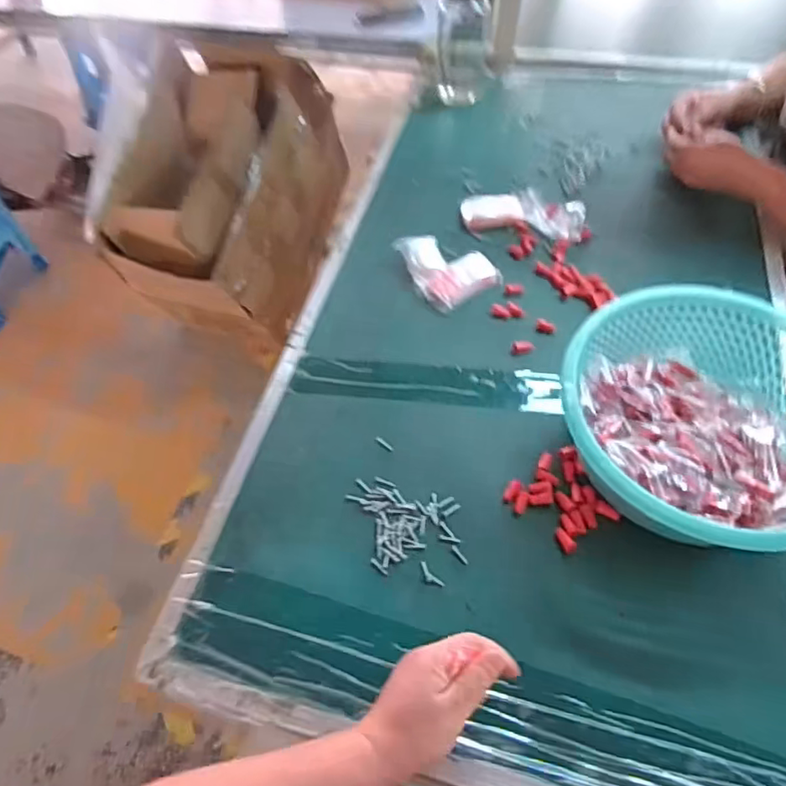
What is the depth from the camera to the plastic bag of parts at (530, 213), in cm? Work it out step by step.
Edges: (459, 207), (586, 222)
Real span across the view ≈ 18.7 cm
Span in pixels = √((586 - 459)² + (222 - 207)²) = 128 px
Focal length ≈ 590 px
Distance from the camera = focal length × real span / span in pixels = 590 × 18.7 / 128 = 86.2 cm
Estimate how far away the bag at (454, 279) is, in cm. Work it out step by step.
Edges: (411, 236), (453, 310)
Real span across the view ≈ 11.8 cm
Span in pixels = √((453 - 411)² + (310 - 236)²) = 85 px
Distance from the camera = focal length × real span / span in pixels = 590 × 11.8 / 85 = 81.9 cm
